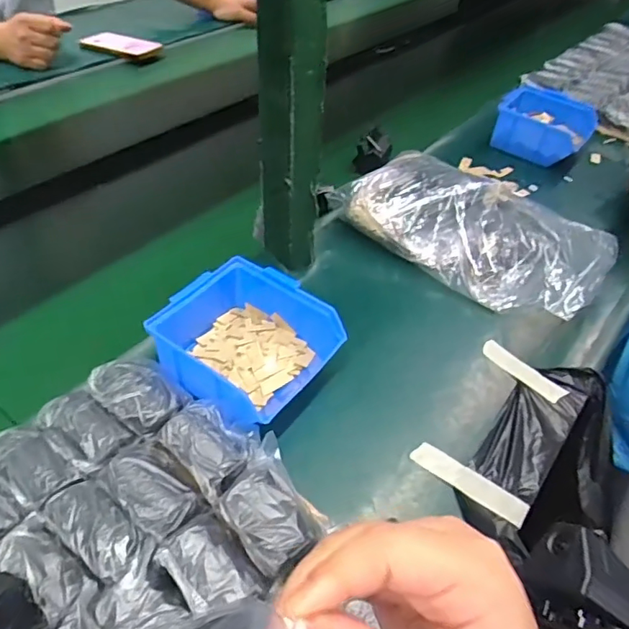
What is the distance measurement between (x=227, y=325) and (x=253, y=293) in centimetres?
4.1

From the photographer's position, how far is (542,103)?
0.86 meters

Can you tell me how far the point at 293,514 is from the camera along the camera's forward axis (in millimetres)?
370

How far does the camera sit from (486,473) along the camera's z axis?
452mm

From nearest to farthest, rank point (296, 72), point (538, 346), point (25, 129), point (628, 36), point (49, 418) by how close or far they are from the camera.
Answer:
point (49, 418)
point (296, 72)
point (538, 346)
point (25, 129)
point (628, 36)

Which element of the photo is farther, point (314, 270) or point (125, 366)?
point (314, 270)

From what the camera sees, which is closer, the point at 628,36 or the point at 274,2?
the point at 274,2

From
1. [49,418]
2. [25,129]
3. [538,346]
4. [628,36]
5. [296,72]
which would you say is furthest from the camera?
[628,36]

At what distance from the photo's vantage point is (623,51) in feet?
3.49

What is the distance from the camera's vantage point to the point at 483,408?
501 millimetres

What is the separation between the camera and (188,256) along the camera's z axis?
62.4 cm

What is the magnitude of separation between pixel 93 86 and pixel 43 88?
0.292 ft

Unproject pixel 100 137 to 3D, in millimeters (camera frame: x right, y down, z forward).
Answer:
(-425, -352, 1064)

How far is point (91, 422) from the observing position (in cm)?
40.5

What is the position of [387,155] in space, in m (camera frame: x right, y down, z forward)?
(0.108, -0.235, 0.793)

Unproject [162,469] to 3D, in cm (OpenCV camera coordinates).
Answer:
(-11.1, 11.3, 39.1)

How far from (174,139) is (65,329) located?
39.6 centimetres

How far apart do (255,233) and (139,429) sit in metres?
0.29

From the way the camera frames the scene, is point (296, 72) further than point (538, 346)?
No

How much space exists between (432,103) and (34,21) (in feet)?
2.62

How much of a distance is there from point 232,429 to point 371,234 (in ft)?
1.03

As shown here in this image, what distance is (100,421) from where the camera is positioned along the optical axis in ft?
1.33

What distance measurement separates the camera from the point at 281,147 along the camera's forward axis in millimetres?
500
